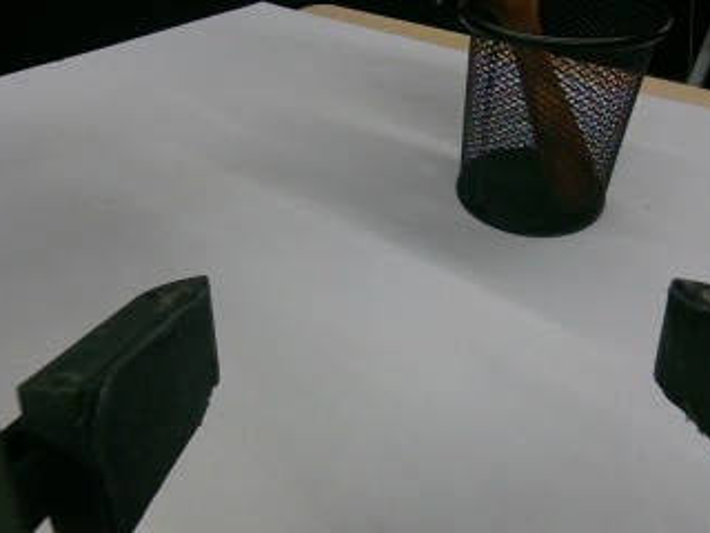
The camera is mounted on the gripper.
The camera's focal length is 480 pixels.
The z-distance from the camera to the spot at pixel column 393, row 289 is 0.224 metres.
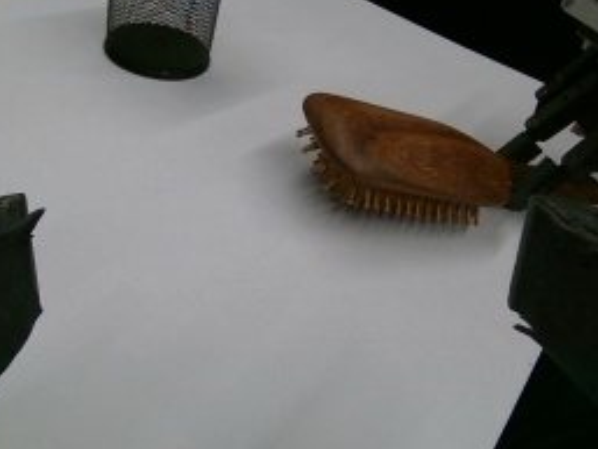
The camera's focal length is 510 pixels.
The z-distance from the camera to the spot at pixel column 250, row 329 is 0.226 metres.
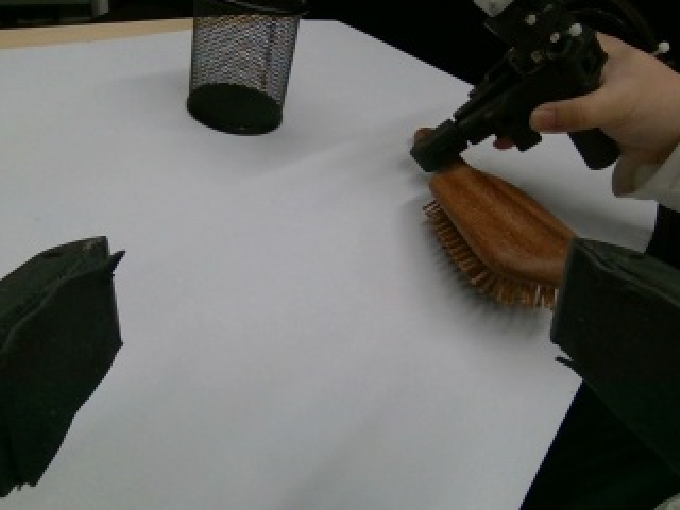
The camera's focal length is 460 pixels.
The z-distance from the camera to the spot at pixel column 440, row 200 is 0.318 metres.
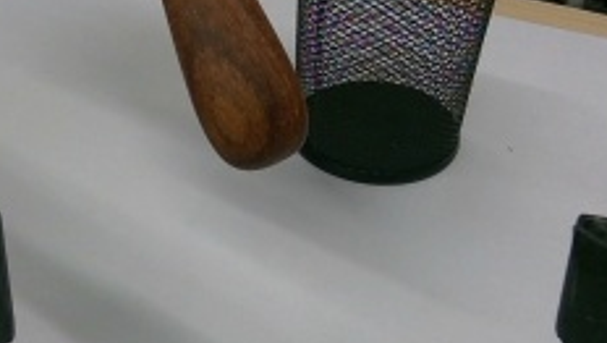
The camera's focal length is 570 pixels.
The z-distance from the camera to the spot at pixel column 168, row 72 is 0.337 metres.
